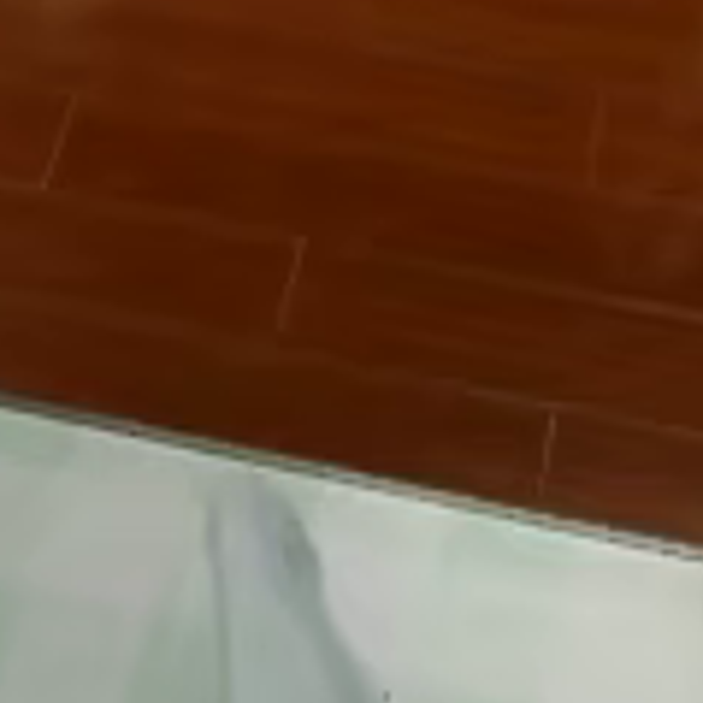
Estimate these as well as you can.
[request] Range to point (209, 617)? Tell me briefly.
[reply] 39.4 centimeters or so.
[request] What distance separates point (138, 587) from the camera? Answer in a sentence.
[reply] The camera is 39.2 centimeters from point (138, 587).
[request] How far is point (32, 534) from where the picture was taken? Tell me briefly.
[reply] Somewhere near 39.6 centimeters.
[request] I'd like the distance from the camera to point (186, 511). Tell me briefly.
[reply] Roughly 41.0 centimeters from the viewpoint.
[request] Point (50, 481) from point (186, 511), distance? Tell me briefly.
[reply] 4.3 centimeters
